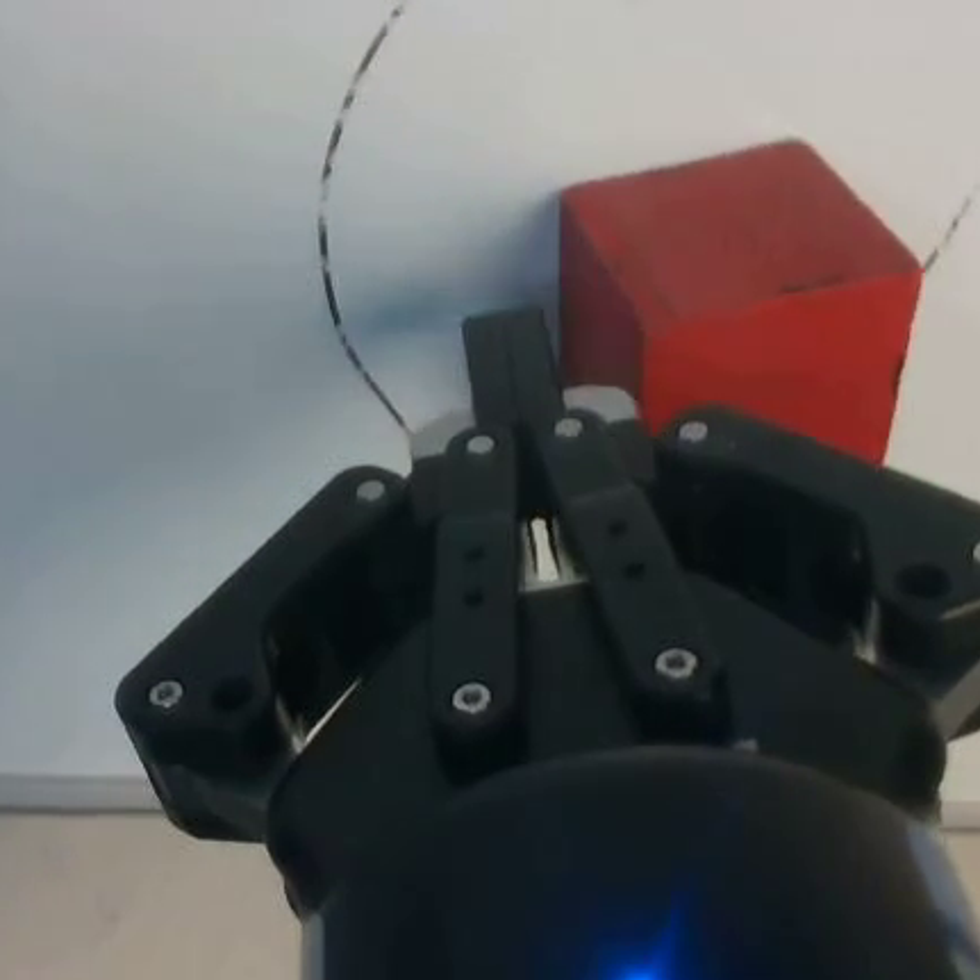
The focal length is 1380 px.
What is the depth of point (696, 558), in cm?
19.4
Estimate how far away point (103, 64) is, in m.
0.244
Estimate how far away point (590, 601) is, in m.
0.157
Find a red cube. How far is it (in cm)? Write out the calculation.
Position in the image: (735, 278)
Edges: (560, 261), (913, 312)
Size in the image = sqrt((913 - 560)**2 + (312 - 261)**2) = 357 px
Physical size ~ 6.8 cm
Distance = focal length * physical size / size in the image = 1380 * 6.8 / 357 = 26.3 cm
